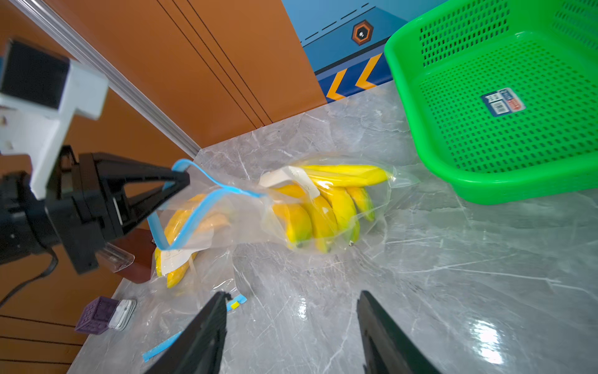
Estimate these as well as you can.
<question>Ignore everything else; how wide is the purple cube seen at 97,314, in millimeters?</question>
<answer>roughly 67 mm</answer>
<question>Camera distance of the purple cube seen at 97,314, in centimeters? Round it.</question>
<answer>roughly 50 cm</answer>
